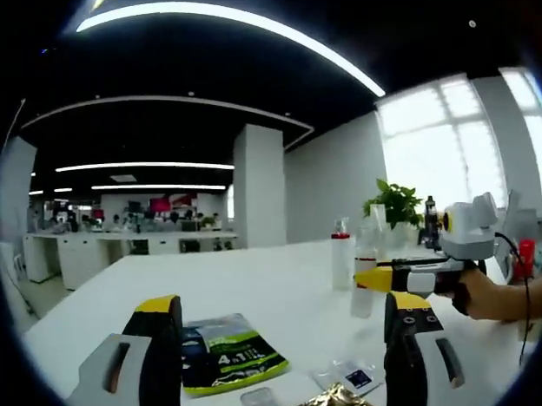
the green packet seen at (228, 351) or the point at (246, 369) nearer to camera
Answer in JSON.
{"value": "point at (246, 369)"}
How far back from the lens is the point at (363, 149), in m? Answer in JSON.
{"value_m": 2.403}
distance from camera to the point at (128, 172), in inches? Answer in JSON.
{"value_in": 142.1}
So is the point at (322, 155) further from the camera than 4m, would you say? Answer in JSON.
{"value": false}
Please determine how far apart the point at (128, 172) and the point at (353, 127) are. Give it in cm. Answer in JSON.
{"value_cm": 506.3}
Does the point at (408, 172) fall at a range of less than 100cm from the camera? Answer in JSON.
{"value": false}
